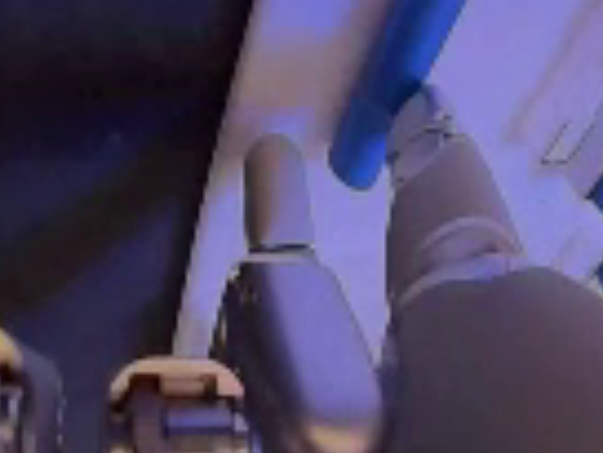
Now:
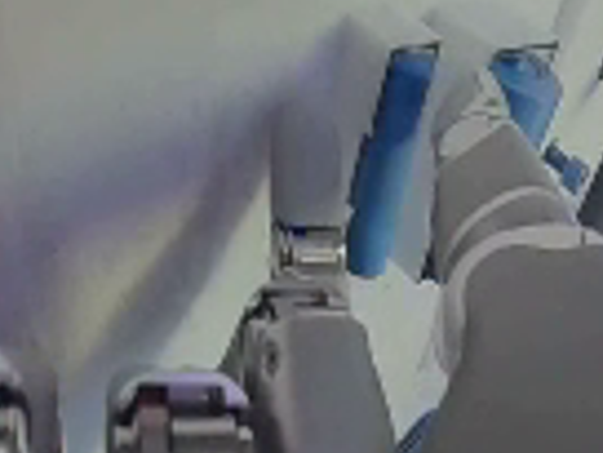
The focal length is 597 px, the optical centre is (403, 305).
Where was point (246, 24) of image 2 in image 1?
out of view
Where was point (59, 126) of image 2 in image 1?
out of view
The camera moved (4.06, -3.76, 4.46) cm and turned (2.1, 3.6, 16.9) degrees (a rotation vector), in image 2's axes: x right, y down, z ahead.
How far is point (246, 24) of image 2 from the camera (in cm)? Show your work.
Match in image 1: out of view, so can't triangulate
Depth by eye ≈ 10.9 cm
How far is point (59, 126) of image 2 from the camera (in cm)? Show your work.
Match in image 1: out of view, so can't triangulate
Depth by eye ≈ 8.8 cm
